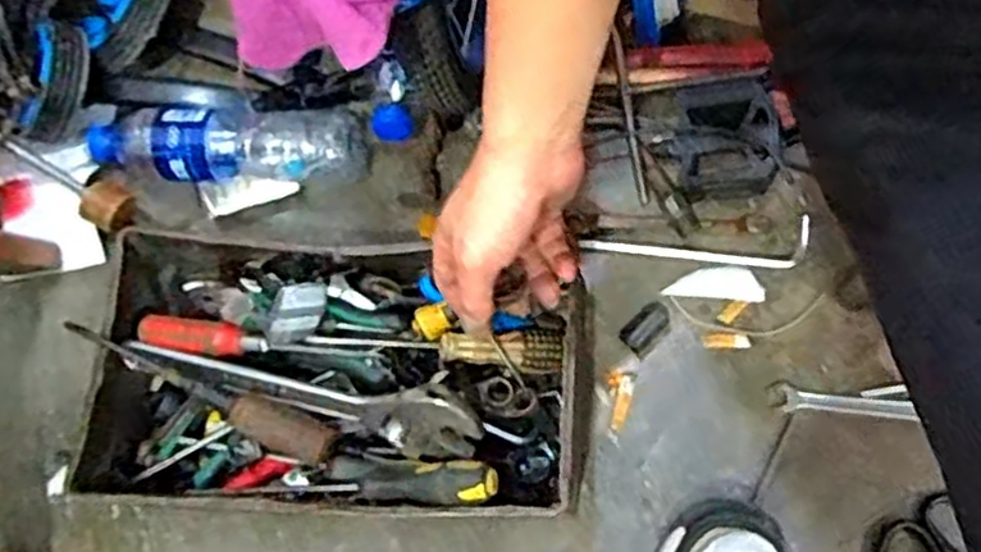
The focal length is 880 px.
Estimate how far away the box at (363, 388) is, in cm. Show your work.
Opposite edges: (75, 333), (590, 359)
Real size ≈ 40.6 cm
Apparent size = √((590 − 75)² + (359 − 333)²) = 516 px
Depth = focal length × real size / apparent size = 880 × 40.6 / 516 = 69.2 cm
